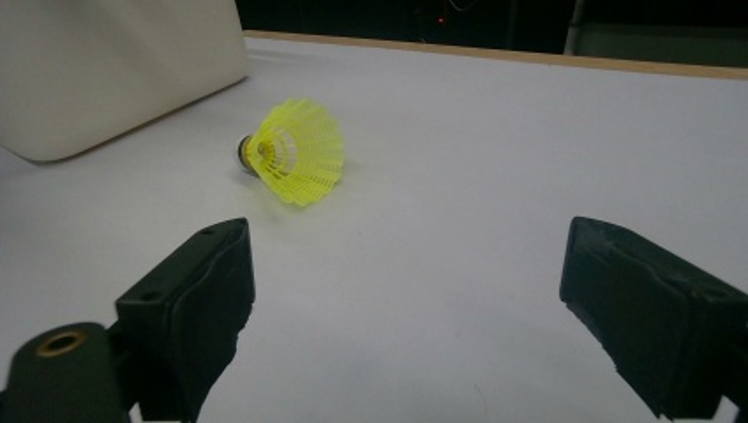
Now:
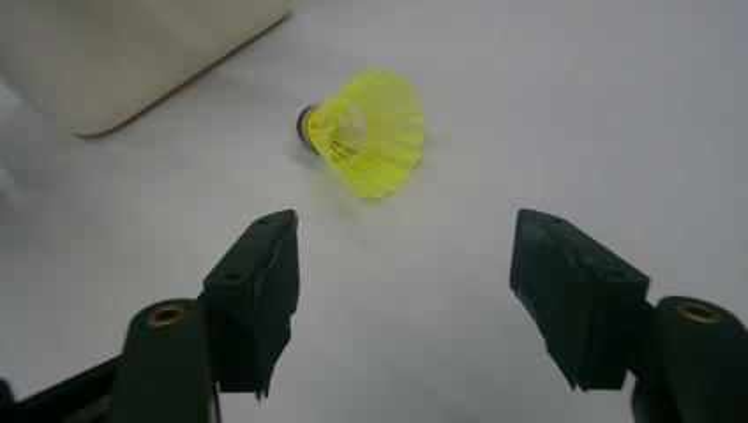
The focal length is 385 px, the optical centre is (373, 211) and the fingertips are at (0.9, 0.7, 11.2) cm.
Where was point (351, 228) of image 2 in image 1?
[279, 230]
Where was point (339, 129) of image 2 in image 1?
[275, 156]
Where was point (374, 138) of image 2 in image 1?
[304, 162]
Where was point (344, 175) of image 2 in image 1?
[275, 187]
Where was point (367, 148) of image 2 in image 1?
[298, 171]
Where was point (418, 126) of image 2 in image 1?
[340, 151]
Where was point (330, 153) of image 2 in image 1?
[266, 174]
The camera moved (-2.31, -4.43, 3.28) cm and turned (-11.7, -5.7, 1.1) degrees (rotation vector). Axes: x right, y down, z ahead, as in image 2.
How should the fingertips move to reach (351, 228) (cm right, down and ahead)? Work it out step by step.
In image 1: (279, 230)
Lens distortion: small
Without the rotation = (279, 230) rotated by (11.7, 5.7, -1.1) degrees = (318, 153)
Parallax in y = 153 - 228 = -75 px
Pixels from centre = 153 - 211 = -58 px
Depth = (focal length * move down - pixels from centre * move ahead) / parallax = (385 * (-4.43) - (-58) * 3.28) / (-75) = (-1705.55 - (-190.24)) / (-75) = -1515.31 / (-75) = 20.2 cm
Right of the camera = (x - centre x) * depth / focal length = (351 - 373) * 20.2 / 385 = -1.2 cm
Down from the camera = (y - centre y) * depth / focal length = (228 - 211) * 20.2 / 385 = 0.9 cm
From the fingertips = (right, down, depth) - fingertips = (-1.2, 0.9, 20.2) - (0.9, 0.7, 11.2) = (-2.1, 0.2, 9.0) cm
Would the fingertips close on that exact spot? no
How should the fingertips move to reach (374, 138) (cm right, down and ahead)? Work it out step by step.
In image 1: (304, 162)
Lens distortion: small
Without the rotation = (304, 162) rotated by (11.7, 5.7, -1.1) degrees = (339, 81)
Parallax in y = 81 - 138 = -57 px
Pixels from centre = 81 - 211 = -130 px
Depth = (focal length * move down - pixels from centre * move ahead) / parallax = (385 * (-4.43) - (-130) * 3.28) / (-57) = (-1705.55 - (-426.4)) / (-57) = -1279.15 / (-57) = 22.4 cm
Right of the camera = (x - centre x) * depth / focal length = (374 - 373) * 22.4 / 385 = 0.1 cm
Down from the camera = (y - centre y) * depth / focal length = (138 - 211) * 22.4 / 385 = -4.2 cm
From the fingertips = (right, down, depth) - fingertips = (0.1, -4.2, 22.4) - (0.9, 0.7, 11.2) = (-0.8, -4.9, 11.2) cm
Would the fingertips close on that exact spot? no
